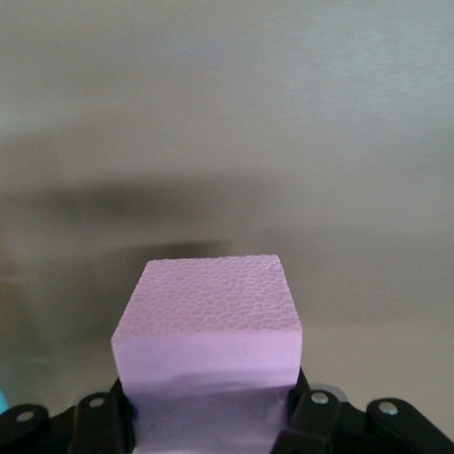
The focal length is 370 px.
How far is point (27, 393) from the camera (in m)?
0.30
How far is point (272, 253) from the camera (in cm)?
25.6
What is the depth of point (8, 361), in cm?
28.9
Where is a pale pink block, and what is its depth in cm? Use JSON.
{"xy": [206, 342], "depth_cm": 11.4}
